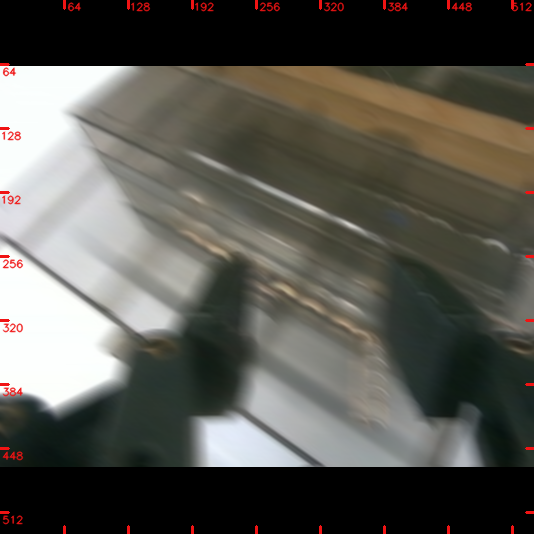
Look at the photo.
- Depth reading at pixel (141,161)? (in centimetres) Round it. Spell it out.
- Twenty centimetres.
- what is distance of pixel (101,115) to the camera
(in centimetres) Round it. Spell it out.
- Twenty centimetres.
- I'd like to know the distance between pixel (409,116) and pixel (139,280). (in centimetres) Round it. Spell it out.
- Twenty-one centimetres.
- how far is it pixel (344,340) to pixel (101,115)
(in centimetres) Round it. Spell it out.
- Nineteen centimetres.
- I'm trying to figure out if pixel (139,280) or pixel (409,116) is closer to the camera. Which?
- Pixel (409,116).
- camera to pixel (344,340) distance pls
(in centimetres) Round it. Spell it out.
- Twenty-two centimetres.
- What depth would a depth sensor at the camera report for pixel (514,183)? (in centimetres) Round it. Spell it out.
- Twenty centimetres.
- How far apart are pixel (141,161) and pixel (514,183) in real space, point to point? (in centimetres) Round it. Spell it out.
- Twenty-one centimetres.
